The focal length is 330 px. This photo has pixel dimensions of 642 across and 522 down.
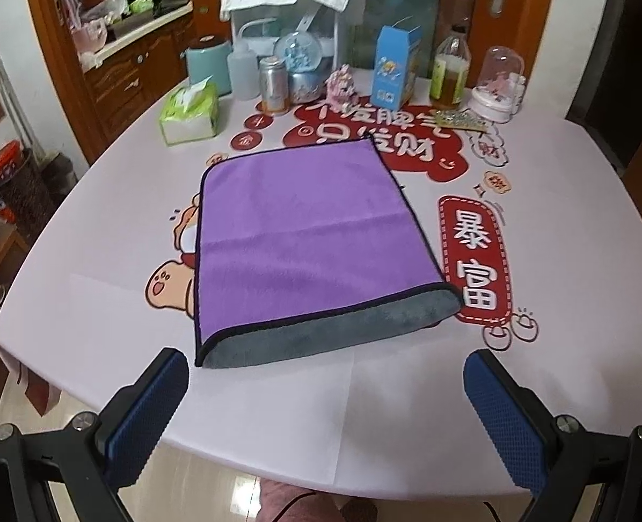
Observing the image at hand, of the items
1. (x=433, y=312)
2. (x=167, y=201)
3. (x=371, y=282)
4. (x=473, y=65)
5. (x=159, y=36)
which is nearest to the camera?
(x=433, y=312)

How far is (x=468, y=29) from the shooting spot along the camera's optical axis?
0.640m

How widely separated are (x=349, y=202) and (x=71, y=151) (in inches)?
58.82

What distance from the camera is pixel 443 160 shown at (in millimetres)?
530

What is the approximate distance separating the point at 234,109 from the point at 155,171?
0.740 ft

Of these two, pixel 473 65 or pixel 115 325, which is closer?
pixel 115 325

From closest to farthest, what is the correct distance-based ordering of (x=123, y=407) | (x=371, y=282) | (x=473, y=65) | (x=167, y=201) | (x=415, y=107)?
(x=123, y=407)
(x=371, y=282)
(x=167, y=201)
(x=415, y=107)
(x=473, y=65)

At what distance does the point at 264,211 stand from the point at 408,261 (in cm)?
20.0

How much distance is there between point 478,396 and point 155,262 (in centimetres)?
40.5

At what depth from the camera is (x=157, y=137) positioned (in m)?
0.575

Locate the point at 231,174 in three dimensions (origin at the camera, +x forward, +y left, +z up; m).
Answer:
(0.488, 0.139, 0.134)

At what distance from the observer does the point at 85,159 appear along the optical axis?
1.214 meters

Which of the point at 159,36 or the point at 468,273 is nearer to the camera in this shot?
the point at 468,273

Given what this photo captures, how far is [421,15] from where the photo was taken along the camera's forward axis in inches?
26.08

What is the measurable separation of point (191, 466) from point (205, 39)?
1.197 meters

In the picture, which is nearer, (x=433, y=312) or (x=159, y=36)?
(x=433, y=312)

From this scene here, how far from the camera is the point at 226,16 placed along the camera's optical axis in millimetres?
585

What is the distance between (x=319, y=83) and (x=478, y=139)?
1.122 ft

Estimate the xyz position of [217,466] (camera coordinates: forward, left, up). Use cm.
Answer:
(86.7, 32.9, -65.4)

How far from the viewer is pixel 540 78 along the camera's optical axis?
654 millimetres

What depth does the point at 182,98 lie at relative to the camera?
520 mm

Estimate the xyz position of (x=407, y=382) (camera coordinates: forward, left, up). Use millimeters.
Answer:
(313, -88, -123)

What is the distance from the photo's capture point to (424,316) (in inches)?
13.36
